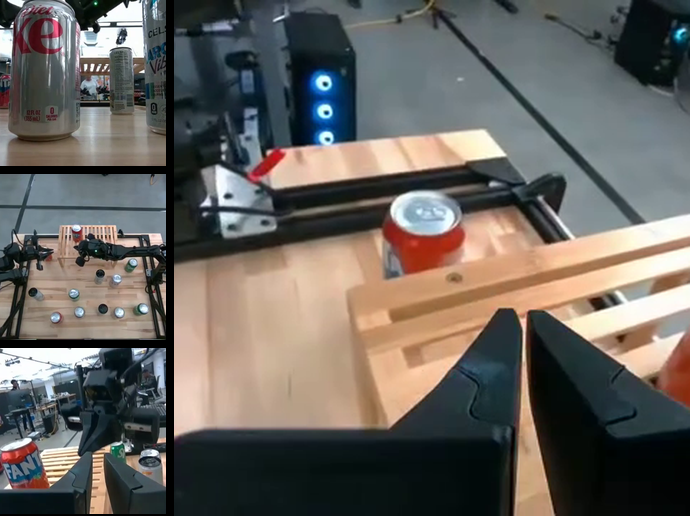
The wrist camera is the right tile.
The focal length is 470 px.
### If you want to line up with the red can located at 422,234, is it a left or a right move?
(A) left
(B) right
(A) left

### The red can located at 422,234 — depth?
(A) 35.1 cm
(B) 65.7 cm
(A) 35.1 cm

